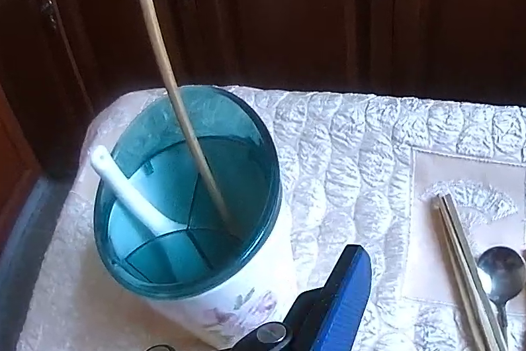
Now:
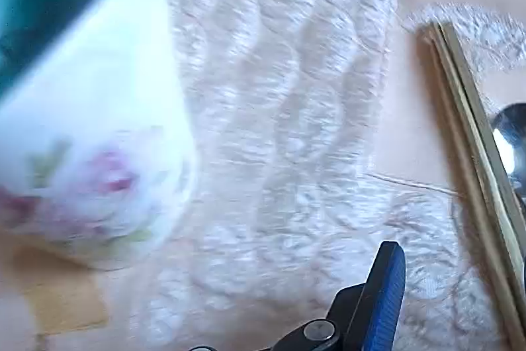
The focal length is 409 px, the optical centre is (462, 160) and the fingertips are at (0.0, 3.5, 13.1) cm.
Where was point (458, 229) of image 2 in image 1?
[458, 326]
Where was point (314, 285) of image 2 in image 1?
out of view
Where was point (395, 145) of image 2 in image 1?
[418, 278]
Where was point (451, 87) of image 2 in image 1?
[451, 237]
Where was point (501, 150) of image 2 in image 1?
[482, 277]
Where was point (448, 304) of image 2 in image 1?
out of view
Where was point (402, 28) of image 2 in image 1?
[419, 201]
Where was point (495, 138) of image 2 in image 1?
[478, 270]
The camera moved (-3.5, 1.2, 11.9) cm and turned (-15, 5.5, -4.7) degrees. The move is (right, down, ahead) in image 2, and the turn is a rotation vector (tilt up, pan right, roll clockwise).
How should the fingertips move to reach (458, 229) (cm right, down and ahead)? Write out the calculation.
In image 1: (458, 326)
Lens distortion: small
With the camera's turn undone = (458, 326) rotated by (15, -5.5, 4.7) degrees = (411, 209)
Shift in x = 411 - 458 = -47 px
Pixels from centre = 411 - 462 = -51 px
Depth = (focal length * move right - pixels from centre * move ahead) / shift = (409 * (-3.5) - (-51) * 11.9) / (-47) = (-1431.5 - (-606.9)) / (-47) = -824.6 / (-47) = 17.5 cm
Right of the camera = (x - centre x) * depth / focal length = (458 - 462) * 17.5 / 409 = -0.2 cm
Down from the camera = (y - centre y) * depth / focal length = (229 - 160) * 17.5 / 409 = 3.0 cm
Offset = (right, down, depth) - fingertips = (-0.2, 3.0, 17.5) - (0.0, 3.5, 13.1) = (-0.2, -0.5, 4.4) cm
Between the fingers? no
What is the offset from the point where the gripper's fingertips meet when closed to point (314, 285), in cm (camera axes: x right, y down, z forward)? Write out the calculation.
In image 1: out of view, so can't triangulate
Estimated depth ~ 14.1 cm
Right of the camera ~ -5.5 cm
Down from the camera ~ 4.7 cm
Offset = (right, down, depth) - fingertips = (-5.5, 4.7, 14.1) - (0.0, 3.5, 13.1) = (-5.5, 1.2, 1.0) cm
Between the fingers? no
